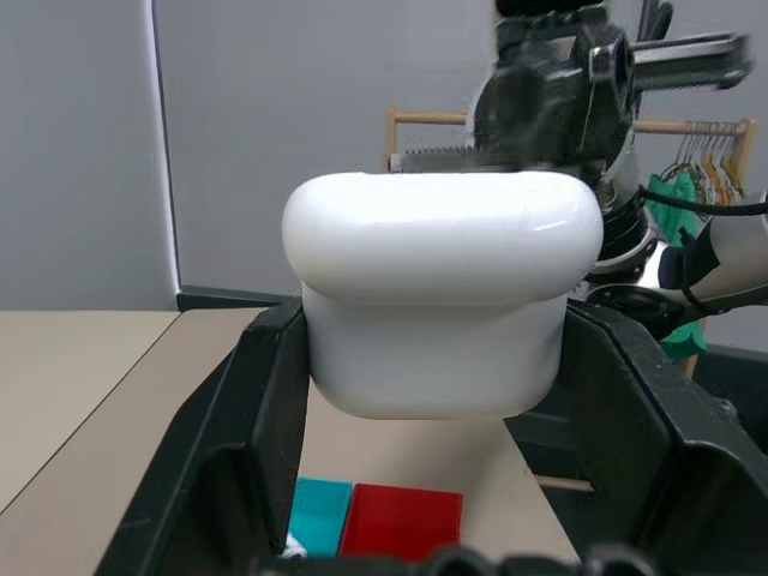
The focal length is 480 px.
Input: Quick check: width of the small glossy white plastic case? Roughly is fine.
Output: 5 centimeters.
Input: Camera distance of the small glossy white plastic case? Roughly is fine.
Output: 8 centimeters.
